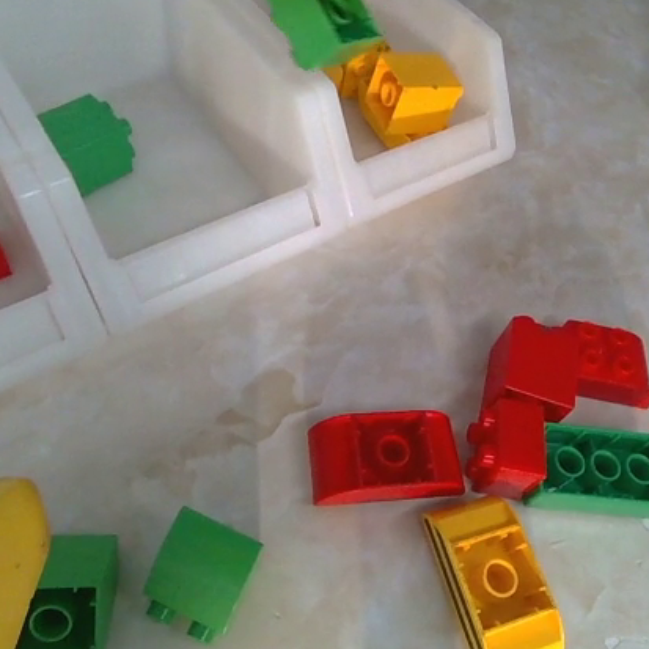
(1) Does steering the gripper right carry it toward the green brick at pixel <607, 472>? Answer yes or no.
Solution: Yes
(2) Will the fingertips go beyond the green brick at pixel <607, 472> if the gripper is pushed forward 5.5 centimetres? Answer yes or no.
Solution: No
